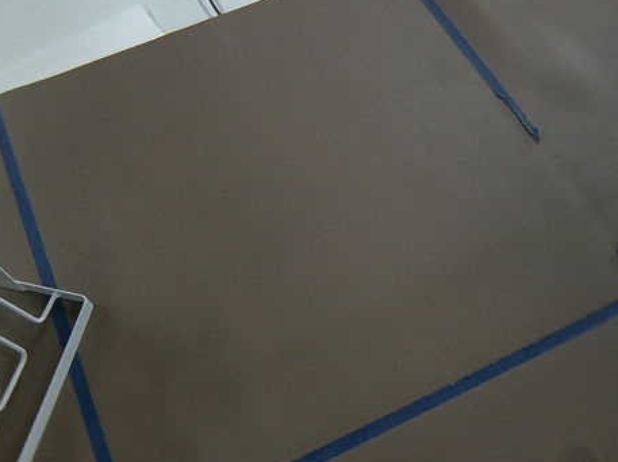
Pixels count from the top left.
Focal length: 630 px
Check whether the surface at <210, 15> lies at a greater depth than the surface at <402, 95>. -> Yes
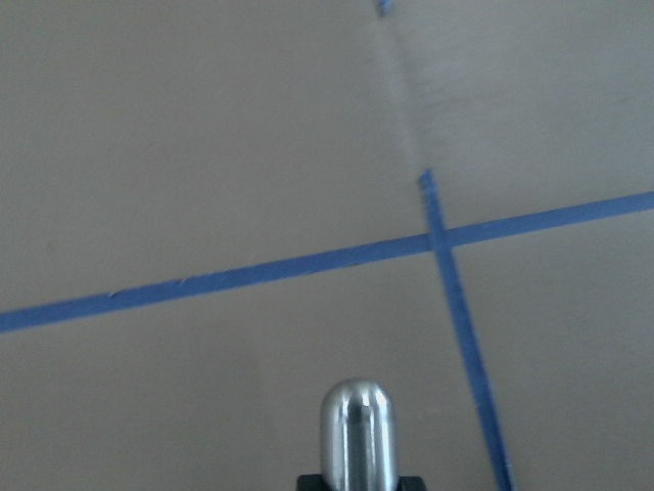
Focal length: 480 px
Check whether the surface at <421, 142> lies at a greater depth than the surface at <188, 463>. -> Yes
